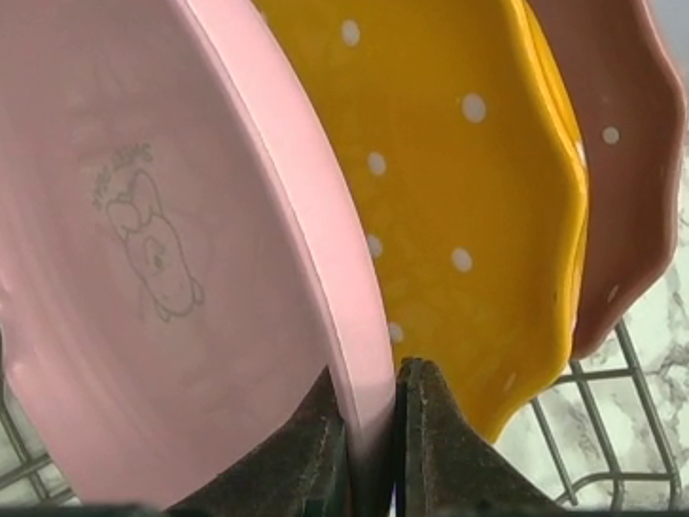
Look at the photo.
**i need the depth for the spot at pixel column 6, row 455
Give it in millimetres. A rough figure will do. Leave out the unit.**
271

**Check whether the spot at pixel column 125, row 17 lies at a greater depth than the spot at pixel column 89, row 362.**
no

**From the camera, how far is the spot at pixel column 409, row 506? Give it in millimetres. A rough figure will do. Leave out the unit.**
79

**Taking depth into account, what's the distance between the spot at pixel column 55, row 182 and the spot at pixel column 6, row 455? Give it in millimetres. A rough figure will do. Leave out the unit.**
119

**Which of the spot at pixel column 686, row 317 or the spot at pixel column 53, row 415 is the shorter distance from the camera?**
spot at pixel column 53, row 415

